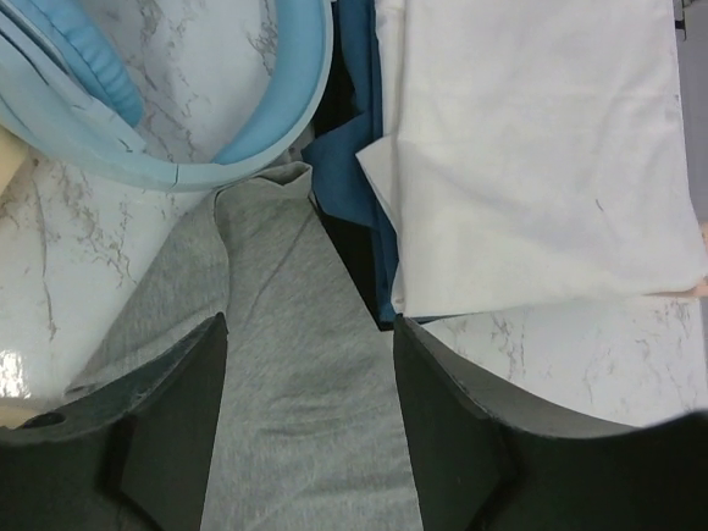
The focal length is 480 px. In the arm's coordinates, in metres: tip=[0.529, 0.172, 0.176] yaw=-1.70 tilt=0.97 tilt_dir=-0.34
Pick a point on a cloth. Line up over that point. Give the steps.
Cloth: pixel (538, 188)
Going straight down, the gripper lands at: (237, 313)
Offset right in the image: about 0.170 m
Offset up in the image: about 0.074 m
Image right, in the arm's axes = (cos(yaw), sin(yaw)) = (cos(-1.70), sin(-1.70)) = (-0.129, -0.992)
Image up, in the arm's axes = (-sin(yaw), cos(yaw)) = (0.992, -0.129)
Move = offset right * image right + offset up * image up = 0.170 * (-0.129, -0.992) + 0.074 * (0.992, -0.129) = (0.051, -0.178) m
Target = tip + move = (0.529, 0.172) + (0.051, -0.178) = (0.580, -0.006) m
Length of the move = sqrt(0.051^2 + (-0.178)^2) = 0.185 m
Already lined up (within 0.02 m)? 0.185 >= 0.02, so no
